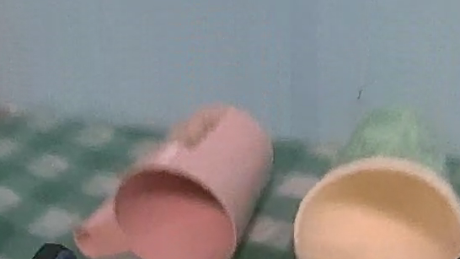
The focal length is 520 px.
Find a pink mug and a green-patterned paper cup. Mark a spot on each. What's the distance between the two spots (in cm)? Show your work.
Pink mug: at (184, 204), depth ≈ 31.8 cm
Green-patterned paper cup: at (380, 230), depth ≈ 29.4 cm
Gap in the image plane ≈ 11.8 cm
Depth gap = 31.8 - 29.4 = 2.4 cm
Distance = √(gap in the image plane² + depth gap²) = √(11.8² + 2.4²) = 12.0 cm
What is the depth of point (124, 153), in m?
0.429
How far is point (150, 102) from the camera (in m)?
0.468
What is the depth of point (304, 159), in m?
0.407
